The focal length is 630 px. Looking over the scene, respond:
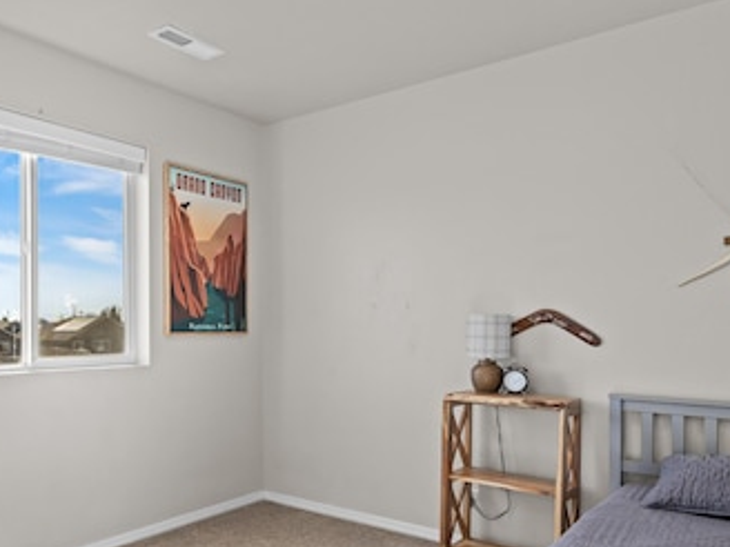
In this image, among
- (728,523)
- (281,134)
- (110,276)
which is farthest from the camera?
(281,134)

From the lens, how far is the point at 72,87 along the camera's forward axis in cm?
310

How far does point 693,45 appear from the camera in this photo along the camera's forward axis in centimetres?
298

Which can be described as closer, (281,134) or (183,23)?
(183,23)

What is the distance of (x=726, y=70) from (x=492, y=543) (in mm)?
2407

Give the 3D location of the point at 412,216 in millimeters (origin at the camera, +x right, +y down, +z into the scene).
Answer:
(248, -312, 3695)

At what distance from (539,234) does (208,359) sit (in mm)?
2028

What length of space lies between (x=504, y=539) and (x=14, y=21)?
3.41 metres

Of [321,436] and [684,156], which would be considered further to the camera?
[321,436]

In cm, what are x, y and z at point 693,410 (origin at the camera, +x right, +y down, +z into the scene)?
(134, 58, 279)

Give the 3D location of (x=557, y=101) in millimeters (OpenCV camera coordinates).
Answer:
(907, -825, 3294)

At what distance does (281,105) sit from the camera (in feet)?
13.0

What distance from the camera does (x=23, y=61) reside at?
2.89m

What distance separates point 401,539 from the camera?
3453mm

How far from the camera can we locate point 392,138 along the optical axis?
149 inches

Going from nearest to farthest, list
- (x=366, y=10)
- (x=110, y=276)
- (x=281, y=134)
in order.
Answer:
(x=366, y=10)
(x=110, y=276)
(x=281, y=134)

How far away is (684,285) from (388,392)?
1591mm

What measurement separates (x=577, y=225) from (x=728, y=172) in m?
0.62

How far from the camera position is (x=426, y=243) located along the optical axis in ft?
11.9

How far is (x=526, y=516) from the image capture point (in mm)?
3214

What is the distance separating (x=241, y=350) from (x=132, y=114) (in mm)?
1589

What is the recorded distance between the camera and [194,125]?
381 cm

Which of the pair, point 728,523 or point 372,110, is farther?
point 372,110
